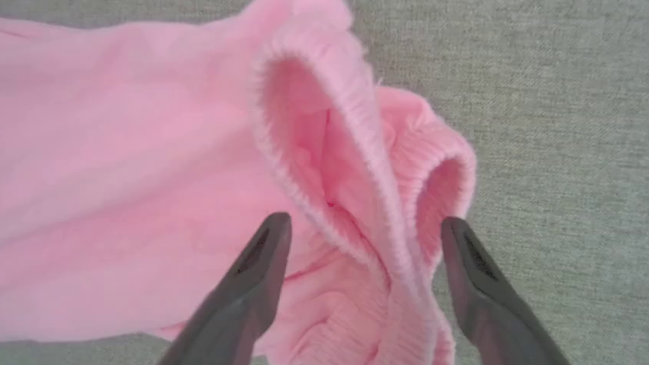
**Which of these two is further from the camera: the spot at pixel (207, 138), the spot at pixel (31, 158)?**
The spot at pixel (31, 158).

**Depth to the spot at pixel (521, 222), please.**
12.4 cm.

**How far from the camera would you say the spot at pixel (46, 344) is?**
20.0 cm.

